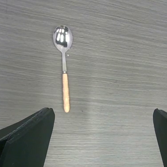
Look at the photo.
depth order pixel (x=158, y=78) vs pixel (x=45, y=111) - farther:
Pixel (x=158, y=78).
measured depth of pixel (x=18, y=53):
0.350 metres.
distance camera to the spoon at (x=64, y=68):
0.355 metres.
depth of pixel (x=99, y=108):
0.356 metres.
